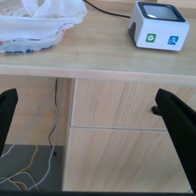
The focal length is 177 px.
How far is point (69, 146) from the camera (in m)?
0.43
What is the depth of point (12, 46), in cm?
30.0
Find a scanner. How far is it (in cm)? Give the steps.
Pixel: (158, 24)
Edge pixels: (129, 23), (189, 29)
Size in pixels = sqrt((189 - 129)^2 + (29 - 23)^2) = 60 px
Real size: about 12.1 cm
Distance = focal length * real size / size in pixels = 177 * 12.1 / 60 = 35.7 cm
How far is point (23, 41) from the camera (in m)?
0.30
